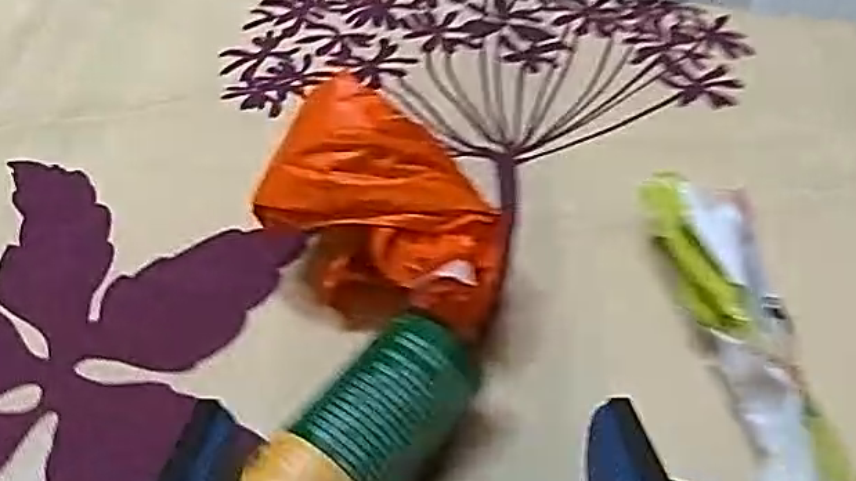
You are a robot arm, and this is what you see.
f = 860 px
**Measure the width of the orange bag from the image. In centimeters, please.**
3.9 cm

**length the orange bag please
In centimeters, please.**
5.9 cm

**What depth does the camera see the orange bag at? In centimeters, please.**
17.3 cm

